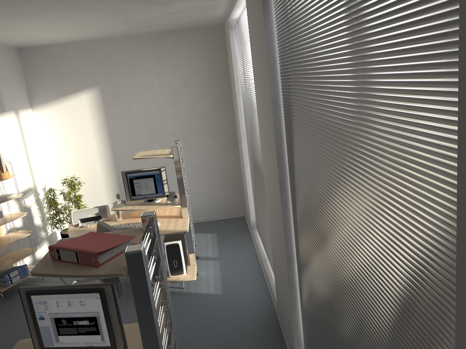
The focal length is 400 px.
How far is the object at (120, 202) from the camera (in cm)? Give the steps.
Edges: (119, 193), (119, 207)
Physical size ~ 17.0 cm
Size in the image = 207 - 193 = 14 px
Depth = focal length * physical size / size in the image = 400 * 17.0 / 14 = 485.7 cm
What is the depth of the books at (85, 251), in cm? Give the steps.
Edges: (49, 245), (122, 251)
Physical size ~ 36.1 cm
Size in the image = sqrt((122 - 49)**2 + (251 - 245)**2) = 73 px
Depth = focal length * physical size / size in the image = 400 * 36.1 / 73 = 197.8 cm
